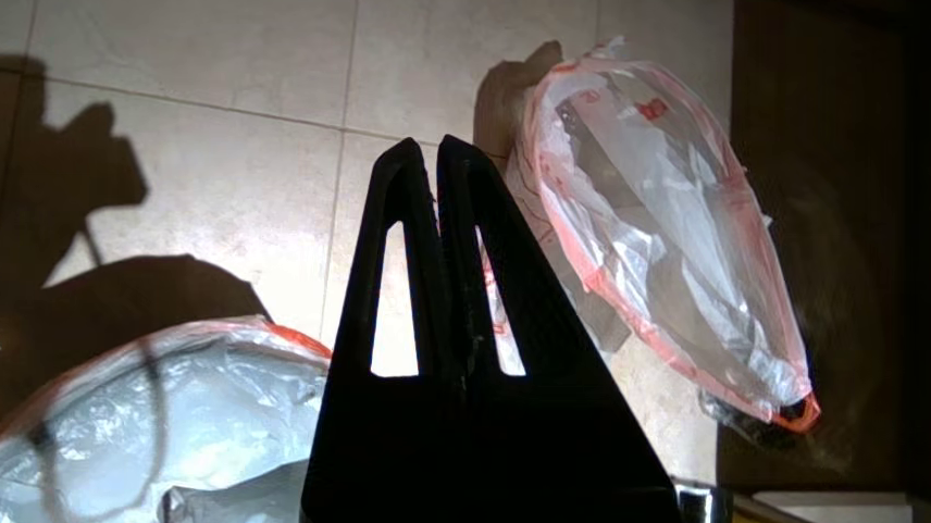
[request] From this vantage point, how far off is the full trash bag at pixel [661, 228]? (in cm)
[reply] approx. 61.7 cm
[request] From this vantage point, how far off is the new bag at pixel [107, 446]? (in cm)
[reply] approx. 40.2 cm
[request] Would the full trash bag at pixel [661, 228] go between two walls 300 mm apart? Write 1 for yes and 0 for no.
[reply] 1
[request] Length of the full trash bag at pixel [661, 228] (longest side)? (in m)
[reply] approx. 0.349 m
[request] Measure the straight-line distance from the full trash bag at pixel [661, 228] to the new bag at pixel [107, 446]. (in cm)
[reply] approx. 47.4 cm
